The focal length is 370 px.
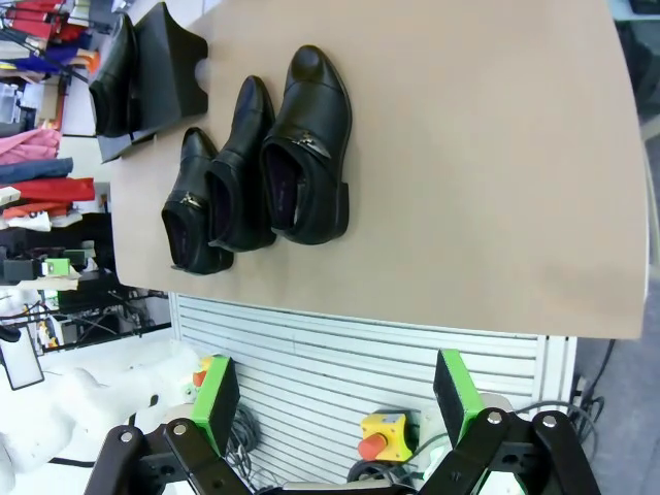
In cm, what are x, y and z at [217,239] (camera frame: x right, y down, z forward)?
(-15.5, -2.0, 50.3)

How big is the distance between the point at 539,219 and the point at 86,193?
2124mm

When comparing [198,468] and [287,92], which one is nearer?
[198,468]

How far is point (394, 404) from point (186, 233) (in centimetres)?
46.3

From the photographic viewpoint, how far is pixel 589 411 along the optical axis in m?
0.916

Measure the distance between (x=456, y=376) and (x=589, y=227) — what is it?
0.300 metres

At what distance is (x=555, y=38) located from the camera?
29.6cm

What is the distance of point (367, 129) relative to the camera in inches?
17.74

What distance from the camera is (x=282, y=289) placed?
1.874 ft

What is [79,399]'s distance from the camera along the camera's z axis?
27.42 inches

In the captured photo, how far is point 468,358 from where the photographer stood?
0.535 meters

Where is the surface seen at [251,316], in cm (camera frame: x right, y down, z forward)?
(-17.9, 14.1, 84.0)

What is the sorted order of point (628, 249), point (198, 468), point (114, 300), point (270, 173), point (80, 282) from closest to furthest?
point (198, 468), point (628, 249), point (270, 173), point (80, 282), point (114, 300)

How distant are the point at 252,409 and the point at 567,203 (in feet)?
2.752

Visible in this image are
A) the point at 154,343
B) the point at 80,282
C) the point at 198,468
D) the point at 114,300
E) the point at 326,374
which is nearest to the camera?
the point at 198,468

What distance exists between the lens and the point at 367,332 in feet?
2.123

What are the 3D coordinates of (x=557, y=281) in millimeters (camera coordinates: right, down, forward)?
(234, 27, 335)

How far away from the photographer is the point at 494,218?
37.0cm

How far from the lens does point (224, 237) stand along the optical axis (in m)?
0.502

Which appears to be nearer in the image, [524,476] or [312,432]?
[524,476]

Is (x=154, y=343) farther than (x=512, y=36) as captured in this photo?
Yes

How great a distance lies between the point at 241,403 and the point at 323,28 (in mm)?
863

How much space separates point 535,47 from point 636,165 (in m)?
0.161
